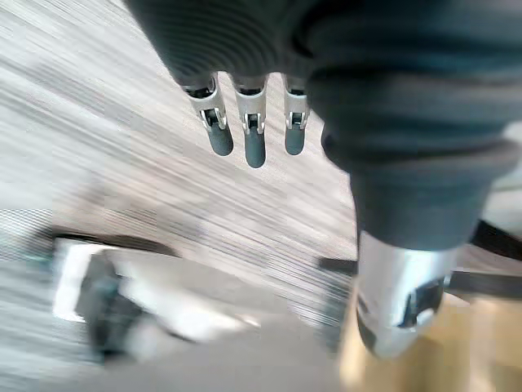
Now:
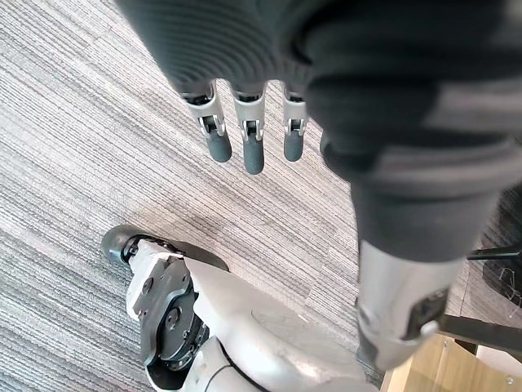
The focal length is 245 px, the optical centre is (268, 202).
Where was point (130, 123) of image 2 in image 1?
[16, 103]
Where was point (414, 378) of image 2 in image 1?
hidden
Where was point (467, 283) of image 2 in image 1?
hidden
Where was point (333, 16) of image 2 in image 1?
on the gripper
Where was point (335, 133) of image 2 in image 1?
on the gripper
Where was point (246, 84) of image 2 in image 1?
on the gripper
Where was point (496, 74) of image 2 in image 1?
on the gripper
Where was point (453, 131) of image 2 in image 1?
on the gripper
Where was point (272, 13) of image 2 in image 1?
on the gripper
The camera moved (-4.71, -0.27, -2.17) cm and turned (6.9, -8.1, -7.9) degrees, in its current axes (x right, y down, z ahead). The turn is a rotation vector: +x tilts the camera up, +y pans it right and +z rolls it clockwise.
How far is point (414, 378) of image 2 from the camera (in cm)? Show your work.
Match in image 1: hidden, so can't triangulate
Depth by eye ≈ 37.6 cm
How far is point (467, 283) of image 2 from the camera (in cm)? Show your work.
Match in image 1: hidden, so can't triangulate
Depth by eye ≈ 63.3 cm
